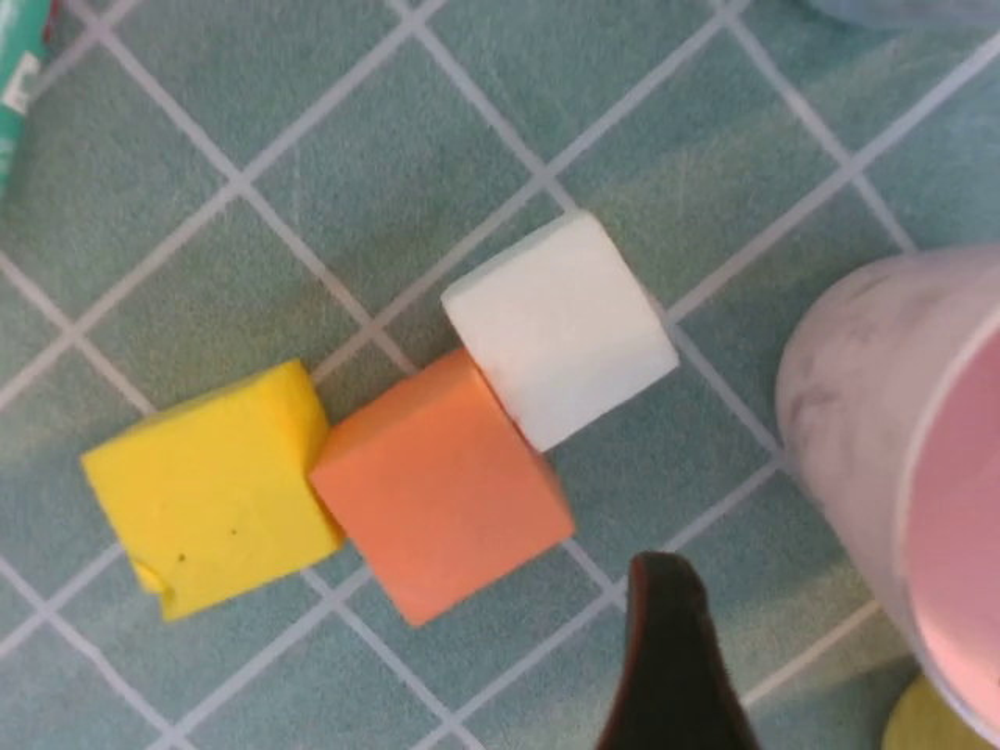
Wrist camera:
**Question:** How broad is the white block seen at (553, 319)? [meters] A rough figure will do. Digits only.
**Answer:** 0.03

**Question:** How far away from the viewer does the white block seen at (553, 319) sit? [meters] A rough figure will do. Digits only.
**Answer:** 0.17

